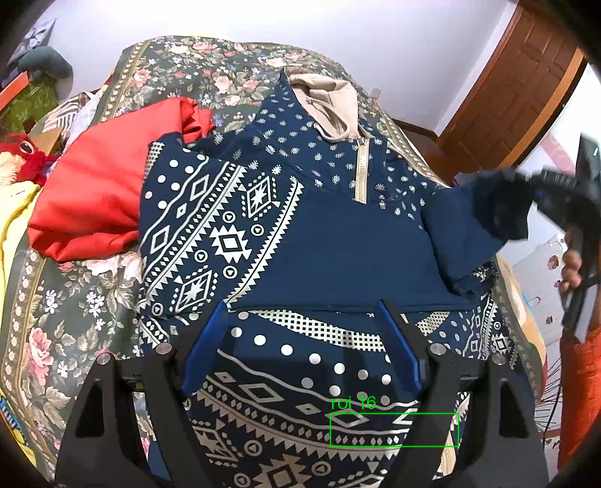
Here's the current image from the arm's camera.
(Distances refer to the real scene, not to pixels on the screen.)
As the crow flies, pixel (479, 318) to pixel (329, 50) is 155.6 centimetres.
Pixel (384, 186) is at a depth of 27.1 centimetres.
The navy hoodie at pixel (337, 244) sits 22.5 centimetres from the camera.
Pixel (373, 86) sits 136.6 centimetres from the camera.
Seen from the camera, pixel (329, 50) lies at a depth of 107.2 centimetres.
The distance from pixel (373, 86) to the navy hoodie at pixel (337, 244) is 169.7 centimetres.
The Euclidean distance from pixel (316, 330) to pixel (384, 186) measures 19.9 centimetres.
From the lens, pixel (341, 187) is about 26.5 centimetres away.
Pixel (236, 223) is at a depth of 20.7 centimetres.
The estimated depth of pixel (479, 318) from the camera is 22.2 centimetres.
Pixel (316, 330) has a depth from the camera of 15.9 centimetres.
